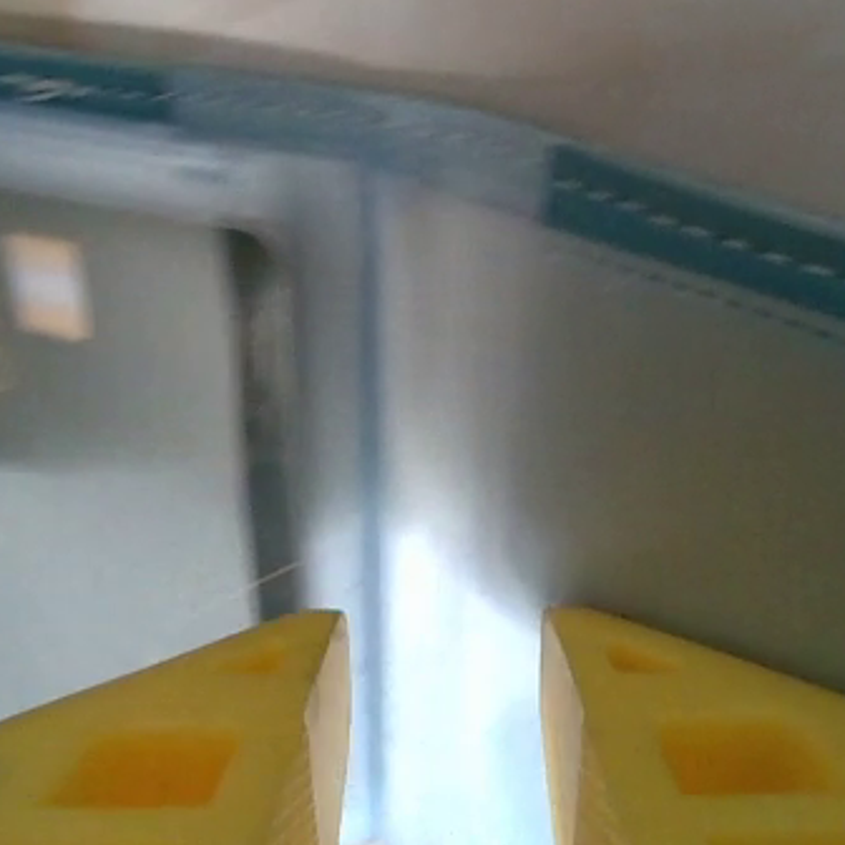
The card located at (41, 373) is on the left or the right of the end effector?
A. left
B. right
A
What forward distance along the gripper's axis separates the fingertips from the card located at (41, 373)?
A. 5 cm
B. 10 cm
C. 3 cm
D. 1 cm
C
